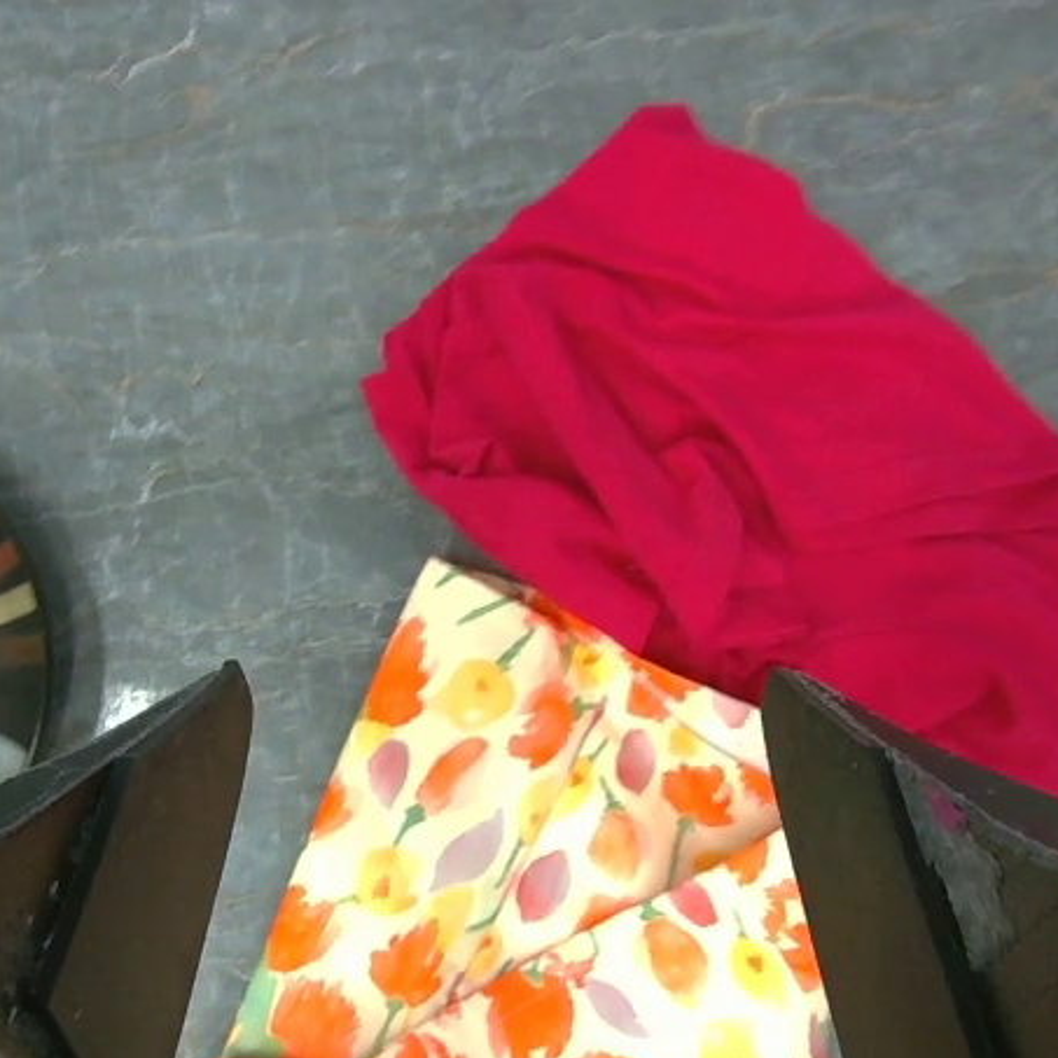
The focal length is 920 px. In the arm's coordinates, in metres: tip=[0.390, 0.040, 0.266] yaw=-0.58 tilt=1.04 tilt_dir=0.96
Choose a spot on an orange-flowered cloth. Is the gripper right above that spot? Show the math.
Orange-flowered cloth: pixel (538, 923)
Where the gripper would land: (484, 711)
Error right in the picture ≈ 0.022 m
Error up in the picture ≈ -0.086 m
Picture right, in the arm's axes = (cos(yaw), sin(yaw)) = (cos(-0.58), sin(-0.58)) = (0.836, -0.548)
Picture up, in the arm's axes = (-sin(yaw), cos(yaw)) = (0.548, 0.836)
Move = error right · picture right + error up · picture up = 0.022 · (0.836, -0.548) + (-0.086) · (0.548, 0.836) = (-0.029, -0.084) m
Target = tip + move = (0.390, 0.040) + (-0.029, -0.084) = (0.361, -0.044) m
Length of the move = √((-0.029)² + (-0.084)²) = 0.089 m
Lined up (within 0.02 m)? 0.089 ≥ 0.02, so no
